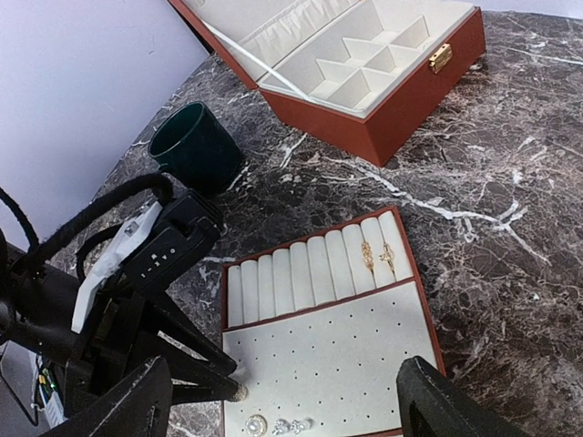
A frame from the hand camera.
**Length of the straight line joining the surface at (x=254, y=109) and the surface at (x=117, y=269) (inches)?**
The real-world distance between the surface at (x=254, y=109) and the surface at (x=117, y=269) is approximately 14.3 in.

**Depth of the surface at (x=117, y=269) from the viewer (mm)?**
From where the picture was taken, the surface at (x=117, y=269) is about 134 mm away.

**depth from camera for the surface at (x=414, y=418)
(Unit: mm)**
The surface at (x=414, y=418) is at a depth of 80 mm.

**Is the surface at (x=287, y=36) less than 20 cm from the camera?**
No

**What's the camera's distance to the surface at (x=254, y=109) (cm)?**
The surface at (x=254, y=109) is at a depth of 44.3 cm.

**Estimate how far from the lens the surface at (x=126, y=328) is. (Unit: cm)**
In this image, the depth of the surface at (x=126, y=328) is roughly 14.5 cm.

